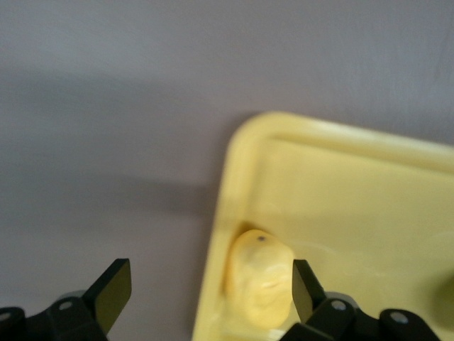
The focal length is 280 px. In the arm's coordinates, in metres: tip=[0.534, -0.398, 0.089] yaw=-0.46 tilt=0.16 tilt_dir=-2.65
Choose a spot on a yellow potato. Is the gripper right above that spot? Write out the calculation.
Yellow potato: pixel (260, 261)
Going straight down, the gripper lands at: (226, 221)
Error right in the picture ≈ 0.031 m
Error up in the picture ≈ -0.031 m
Picture right, in the arm's axes = (cos(yaw), sin(yaw)) = (cos(-0.46), sin(-0.46)) = (0.896, -0.444)
Picture up, in the arm's axes = (-sin(yaw), cos(yaw)) = (0.444, 0.896)
Move = error right · picture right + error up · picture up = 0.031 · (0.896, -0.444) + (-0.031) · (0.444, 0.896) = (0.014, -0.042) m
New position = tip + move = (0.534, -0.398) + (0.014, -0.042) = (0.548, -0.440) m
Length of the move = √(0.014² + (-0.042)²) = 0.044 m
Lined up (within 0.02 m)? 0.044 ≥ 0.02, so no
